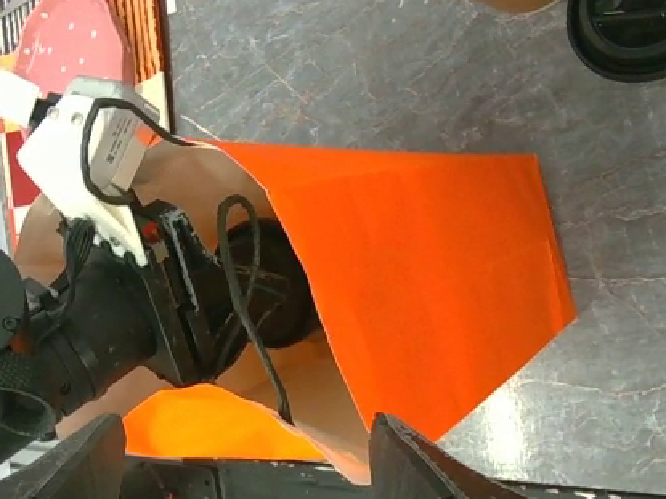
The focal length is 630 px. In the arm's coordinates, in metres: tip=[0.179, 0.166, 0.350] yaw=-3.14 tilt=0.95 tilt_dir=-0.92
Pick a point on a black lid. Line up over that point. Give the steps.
Black lid: pixel (647, 12)
Spot straight below the gripper: (585, 307)
Offset right in the image ≈ 0.024 m
Offset up in the image ≈ 0.171 m
Image right, in the arm's axes = (cos(yaw), sin(yaw)) = (cos(-3.14), sin(-3.14)) = (-1.000, -0.002)
Image up, in the arm's axes = (-sin(yaw), cos(yaw)) = (0.002, -1.000)
Move = offset right · image right + offset up · image up = 0.024 · (-1.000, -0.002) + 0.171 · (0.002, -1.000) = (-0.024, -0.171) m
Goal = tip + move = (0.179, 0.166) + (-0.024, -0.171) = (0.155, -0.005) m
Length of the move = √((-0.024)² + (-0.171)²) = 0.173 m
Lined up already (within 0.02 m)? 0.173 ≥ 0.02, so no
